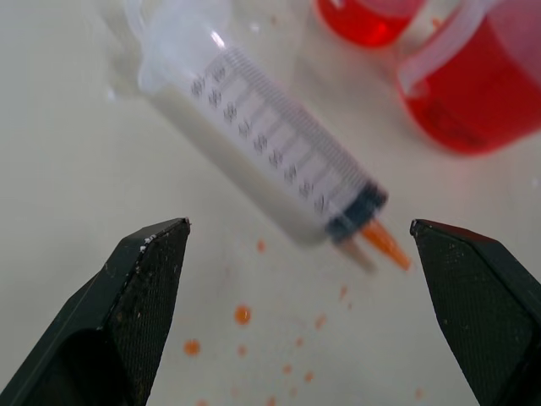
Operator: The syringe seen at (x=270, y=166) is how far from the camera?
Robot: about 6.1 in
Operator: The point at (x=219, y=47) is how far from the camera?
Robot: about 6.1 in
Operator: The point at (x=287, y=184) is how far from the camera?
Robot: about 6.1 in
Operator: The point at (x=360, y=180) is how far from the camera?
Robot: about 6.0 in
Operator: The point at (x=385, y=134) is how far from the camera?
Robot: about 8.0 in
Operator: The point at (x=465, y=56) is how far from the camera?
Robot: about 6.1 in
